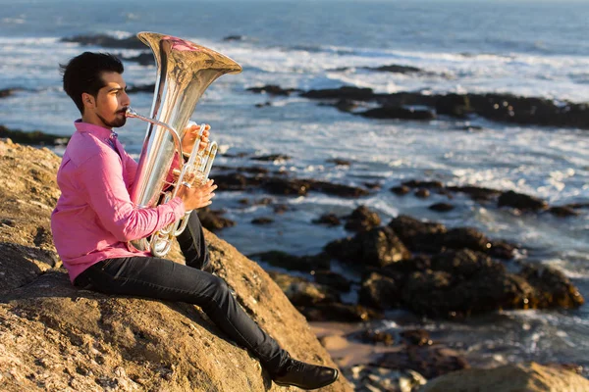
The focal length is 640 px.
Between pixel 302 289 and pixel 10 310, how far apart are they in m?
6.96

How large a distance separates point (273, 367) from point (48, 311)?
1.37m

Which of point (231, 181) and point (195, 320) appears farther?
point (231, 181)

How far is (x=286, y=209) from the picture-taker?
14680 millimetres

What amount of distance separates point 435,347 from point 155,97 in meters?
6.34

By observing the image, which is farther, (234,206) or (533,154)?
(533,154)

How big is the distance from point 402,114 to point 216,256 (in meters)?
22.3

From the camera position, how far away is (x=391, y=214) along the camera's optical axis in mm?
14430

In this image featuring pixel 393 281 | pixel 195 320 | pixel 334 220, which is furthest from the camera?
pixel 334 220

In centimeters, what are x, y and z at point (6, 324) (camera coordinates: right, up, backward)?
(-130, -58, -289)

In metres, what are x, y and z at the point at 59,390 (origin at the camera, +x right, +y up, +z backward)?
(-0.97, -0.80, -2.65)

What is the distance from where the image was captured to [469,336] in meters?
8.95

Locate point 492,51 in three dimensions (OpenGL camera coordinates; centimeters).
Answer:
(1597, 1169, -5181)

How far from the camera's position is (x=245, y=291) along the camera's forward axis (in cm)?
469

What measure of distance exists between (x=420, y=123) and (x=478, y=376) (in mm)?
20109

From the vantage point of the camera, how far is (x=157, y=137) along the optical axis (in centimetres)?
329

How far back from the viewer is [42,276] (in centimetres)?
350

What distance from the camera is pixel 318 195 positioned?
616 inches

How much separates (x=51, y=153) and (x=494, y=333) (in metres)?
6.42

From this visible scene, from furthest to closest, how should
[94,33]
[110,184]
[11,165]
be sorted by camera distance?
1. [94,33]
2. [11,165]
3. [110,184]

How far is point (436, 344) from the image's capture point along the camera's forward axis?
8.69 m

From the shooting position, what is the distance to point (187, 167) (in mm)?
3414
